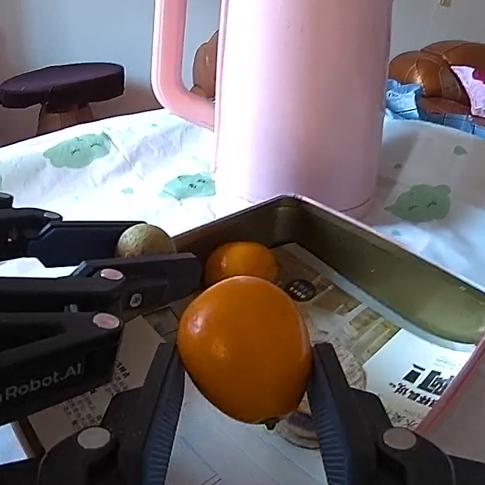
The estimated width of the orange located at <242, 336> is 3.3 cm.
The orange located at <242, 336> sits 10.4 cm from the camera.
